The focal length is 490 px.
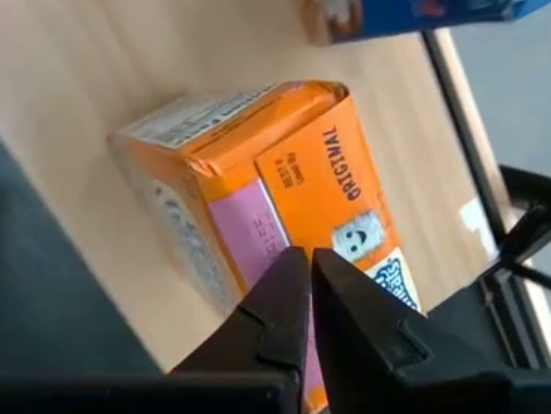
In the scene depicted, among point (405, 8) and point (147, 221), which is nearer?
point (405, 8)

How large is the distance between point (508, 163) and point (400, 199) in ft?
4.272

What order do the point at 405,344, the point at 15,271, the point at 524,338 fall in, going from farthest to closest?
the point at 524,338 > the point at 15,271 > the point at 405,344

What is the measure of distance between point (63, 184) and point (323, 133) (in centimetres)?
14.1

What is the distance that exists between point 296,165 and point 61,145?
0.136 metres

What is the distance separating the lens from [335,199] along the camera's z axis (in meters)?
0.116

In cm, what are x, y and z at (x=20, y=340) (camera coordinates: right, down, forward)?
(-13.6, 7.1, 25.9)

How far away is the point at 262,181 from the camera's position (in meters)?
0.107

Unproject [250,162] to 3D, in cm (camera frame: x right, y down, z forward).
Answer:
(-0.6, -1.0, 10.6)

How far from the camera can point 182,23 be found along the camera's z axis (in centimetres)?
20.8

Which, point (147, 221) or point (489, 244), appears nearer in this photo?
point (147, 221)

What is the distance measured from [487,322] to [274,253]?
307 millimetres

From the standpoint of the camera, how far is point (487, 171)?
0.318 meters

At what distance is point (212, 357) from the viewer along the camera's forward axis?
0.062 meters

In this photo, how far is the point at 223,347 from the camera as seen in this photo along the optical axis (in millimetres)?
65

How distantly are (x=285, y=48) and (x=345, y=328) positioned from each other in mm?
176

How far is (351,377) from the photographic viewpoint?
0.244 ft

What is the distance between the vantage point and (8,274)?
25.0cm

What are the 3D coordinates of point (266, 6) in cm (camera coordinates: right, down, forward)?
(-0.4, -9.1, 21.8)

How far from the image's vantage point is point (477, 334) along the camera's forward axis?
363 millimetres

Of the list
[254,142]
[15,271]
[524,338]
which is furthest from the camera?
[524,338]

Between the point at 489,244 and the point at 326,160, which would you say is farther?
the point at 489,244

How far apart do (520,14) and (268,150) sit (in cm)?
7.4
